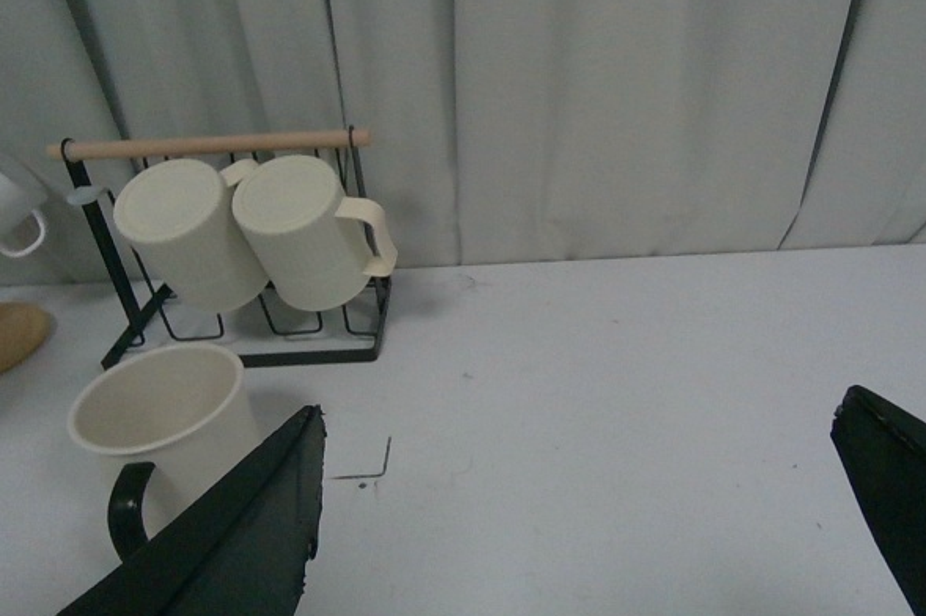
To line up with the cup near (299, 220), the gripper must shift left.
Moving straight along its axis, the tool tip reaches the level of the cup near (299, 220) after 30.3 centimeters.
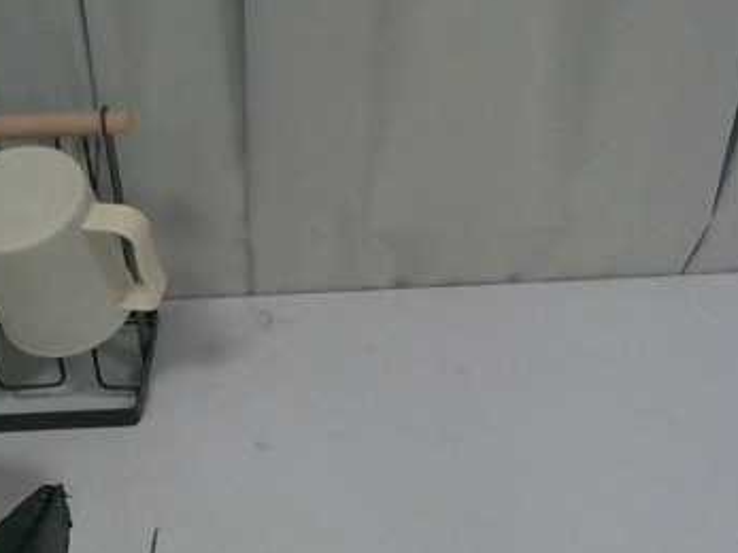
To line up with the cup near (28, 226), the gripper must shift left.
Moving straight along its axis, the tool tip reaches the level of the cup near (28, 226) after 30.7 centimeters.
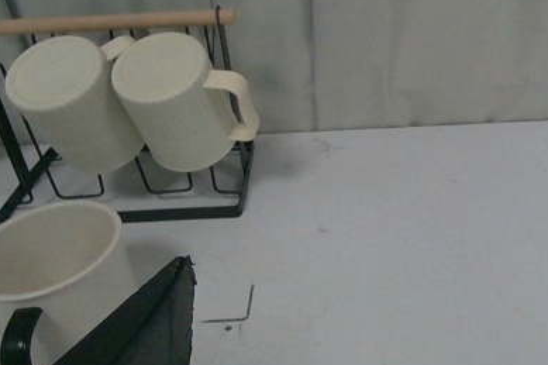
To line up with the cup near (172, 92), the gripper must shift left.
Moving straight along its axis, the tool tip reaches the level of the cup near (172, 92) after 30.2 centimeters.
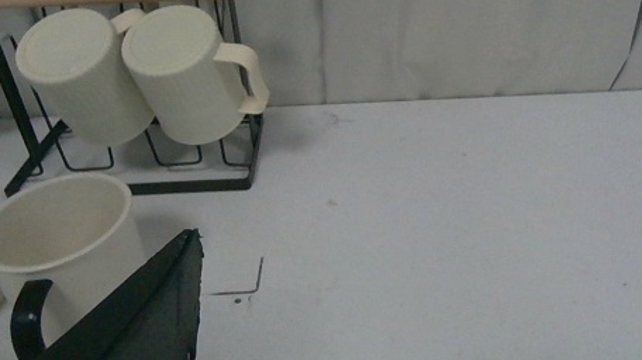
To line up with the cup near (185, 71), the gripper must shift left.
Moving straight along its axis, the tool tip reaches the level of the cup near (185, 71) after 30.0 centimeters.
